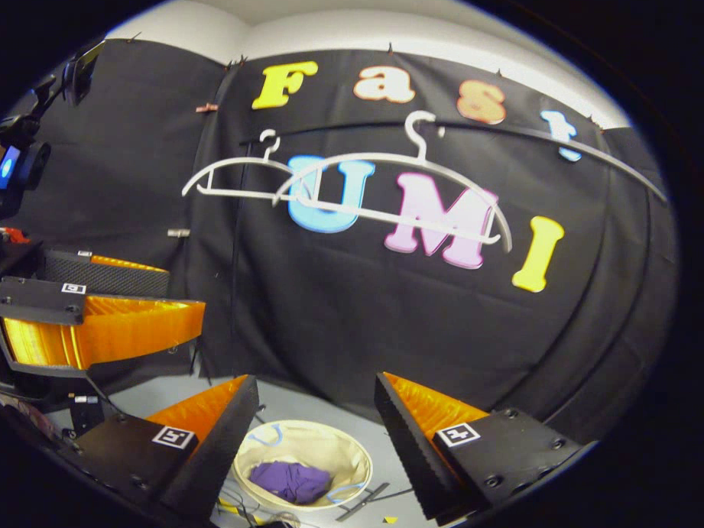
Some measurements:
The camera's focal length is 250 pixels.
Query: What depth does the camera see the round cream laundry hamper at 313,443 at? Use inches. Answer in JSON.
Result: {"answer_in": 19.9}
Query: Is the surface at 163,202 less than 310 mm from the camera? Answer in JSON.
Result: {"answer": false}
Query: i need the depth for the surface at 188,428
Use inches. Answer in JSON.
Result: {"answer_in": 2.5}
